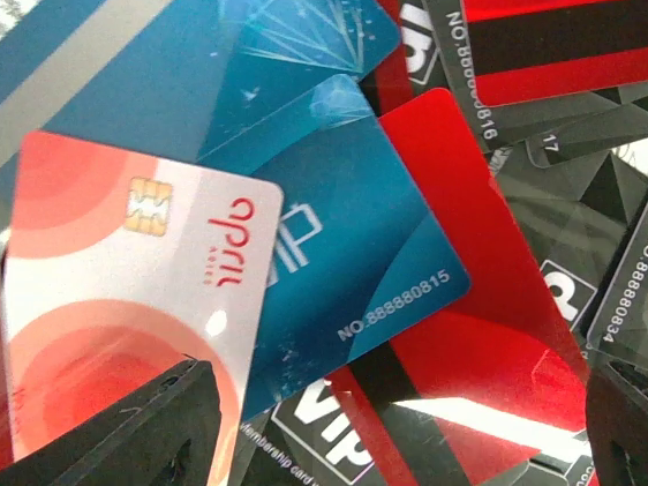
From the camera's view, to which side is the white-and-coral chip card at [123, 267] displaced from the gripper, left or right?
left
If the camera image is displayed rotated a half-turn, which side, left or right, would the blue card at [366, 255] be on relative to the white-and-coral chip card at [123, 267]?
left
